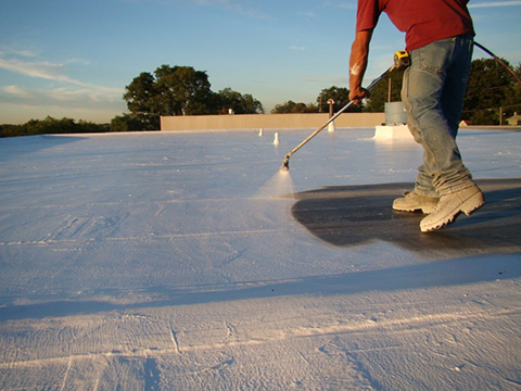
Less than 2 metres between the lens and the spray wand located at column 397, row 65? no
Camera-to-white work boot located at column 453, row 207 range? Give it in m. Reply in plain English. Roughly 2.25 metres.
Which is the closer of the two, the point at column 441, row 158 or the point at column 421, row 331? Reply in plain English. The point at column 421, row 331 is closer to the camera.
